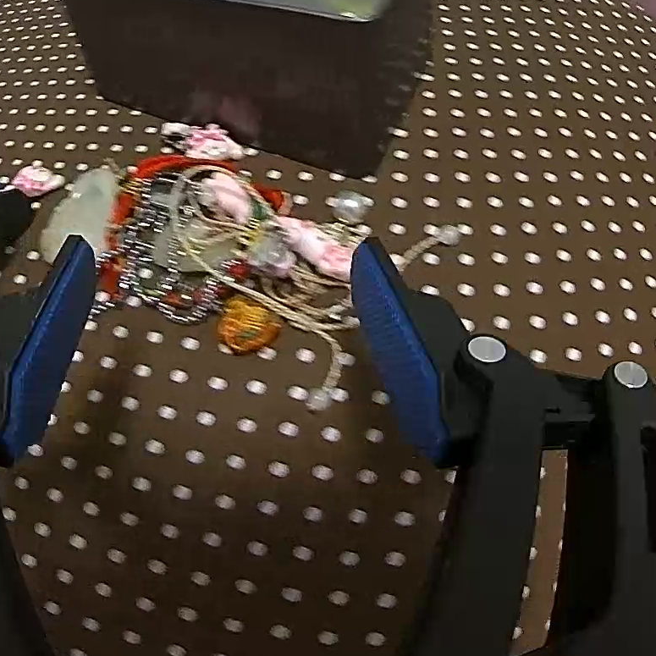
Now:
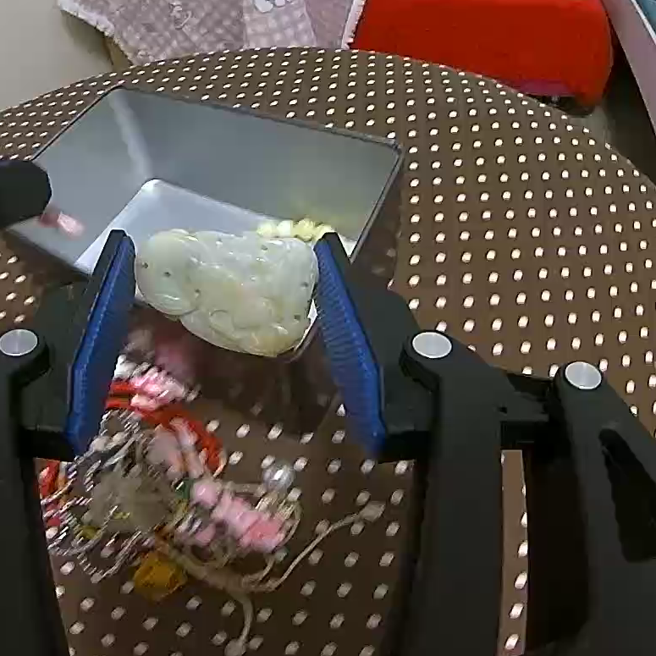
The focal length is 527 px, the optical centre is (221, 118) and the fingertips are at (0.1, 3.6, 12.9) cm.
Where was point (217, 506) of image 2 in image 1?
[292, 230]
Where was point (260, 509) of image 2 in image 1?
[332, 236]
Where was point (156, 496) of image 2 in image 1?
[224, 236]
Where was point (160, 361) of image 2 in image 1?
[224, 108]
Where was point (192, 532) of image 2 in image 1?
[270, 264]
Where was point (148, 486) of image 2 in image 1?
[214, 229]
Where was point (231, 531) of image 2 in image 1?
[308, 257]
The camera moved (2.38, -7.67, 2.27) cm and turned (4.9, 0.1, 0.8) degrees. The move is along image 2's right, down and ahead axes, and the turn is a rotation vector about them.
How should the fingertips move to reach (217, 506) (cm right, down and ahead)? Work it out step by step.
In image 1: (292, 230)
Lens distortion: too large to triangulate
Depth by eye: about 13.6 cm
Right of the camera: about -0.1 cm
Down from the camera: about 12.6 cm
Offset = (right, down, depth) - fingertips = (-0.1, 12.6, 13.6) - (0.1, 3.6, 12.9) = (-0.2, 9.0, 0.7) cm
Would the fingertips close on that exact spot? no
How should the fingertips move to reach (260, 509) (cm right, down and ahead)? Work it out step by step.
In image 1: (332, 236)
Lens distortion: too large to triangulate
Depth by eye: about 13.8 cm
Right of the camera: about 1.3 cm
Down from the camera: about 12.9 cm
Offset = (right, down, depth) - fingertips = (1.3, 12.9, 13.8) - (0.1, 3.6, 12.9) = (1.2, 9.3, 0.9) cm
Would the fingertips close on that exact spot? no
